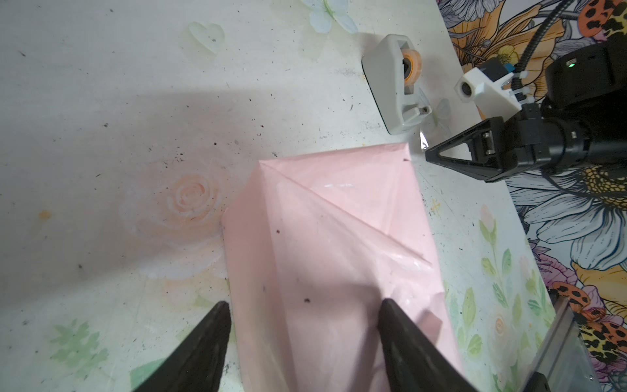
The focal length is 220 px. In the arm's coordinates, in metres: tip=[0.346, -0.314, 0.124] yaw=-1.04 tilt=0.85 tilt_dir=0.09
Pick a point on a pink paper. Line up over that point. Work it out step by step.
Pink paper: pixel (329, 245)
Going straight down, the gripper lands at: (303, 316)
Offset right in the picture ~ 0.002 m
Offset up in the picture ~ 0.027 m
Picture right, in the arm's axes = (cos(yaw), sin(yaw)) = (cos(-1.04), sin(-1.04)) = (0.506, -0.862)
Picture up, in the arm's axes = (-sin(yaw), cos(yaw)) = (0.862, 0.506)
Move = offset right * picture right + offset up * picture up = 0.002 * (0.506, -0.862) + 0.027 * (0.862, 0.506) = (0.024, 0.012) m
Target = tip + move = (0.346, -0.314) + (0.024, 0.012) = (0.370, -0.302) m
Distance to move = sqrt(0.024**2 + 0.012**2) = 0.027 m
Lined up before the move (within 0.02 m)? 0.027 >= 0.02, so no
